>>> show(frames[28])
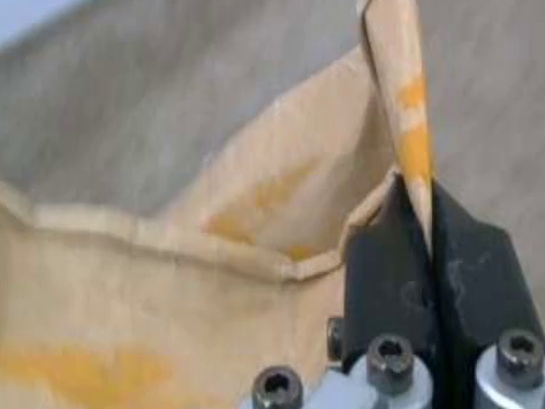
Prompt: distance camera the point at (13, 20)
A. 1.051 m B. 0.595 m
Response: B.

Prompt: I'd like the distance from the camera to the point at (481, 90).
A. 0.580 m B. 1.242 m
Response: A.

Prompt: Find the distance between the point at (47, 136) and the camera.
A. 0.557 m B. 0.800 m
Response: A.

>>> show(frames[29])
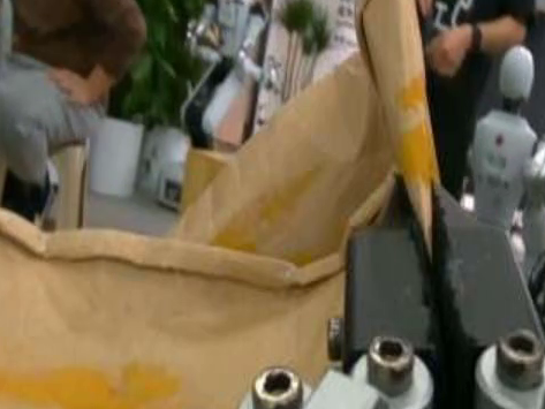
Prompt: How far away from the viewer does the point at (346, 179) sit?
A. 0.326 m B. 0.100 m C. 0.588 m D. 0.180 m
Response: D.

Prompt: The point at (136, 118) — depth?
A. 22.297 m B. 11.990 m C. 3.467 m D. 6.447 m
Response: C.

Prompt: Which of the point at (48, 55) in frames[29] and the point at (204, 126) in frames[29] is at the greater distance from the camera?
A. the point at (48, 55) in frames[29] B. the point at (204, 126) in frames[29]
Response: B.

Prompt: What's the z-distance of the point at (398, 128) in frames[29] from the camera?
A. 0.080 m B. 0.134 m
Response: B.

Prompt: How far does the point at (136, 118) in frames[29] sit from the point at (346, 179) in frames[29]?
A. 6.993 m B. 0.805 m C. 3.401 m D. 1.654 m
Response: C.

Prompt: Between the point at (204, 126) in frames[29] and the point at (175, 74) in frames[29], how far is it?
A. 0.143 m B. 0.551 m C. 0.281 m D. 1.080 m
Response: C.

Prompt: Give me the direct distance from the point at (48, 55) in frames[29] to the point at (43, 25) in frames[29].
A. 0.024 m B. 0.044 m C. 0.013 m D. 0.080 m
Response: D.

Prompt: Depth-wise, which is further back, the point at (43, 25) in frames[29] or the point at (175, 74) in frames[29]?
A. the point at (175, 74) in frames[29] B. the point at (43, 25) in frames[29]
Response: A.

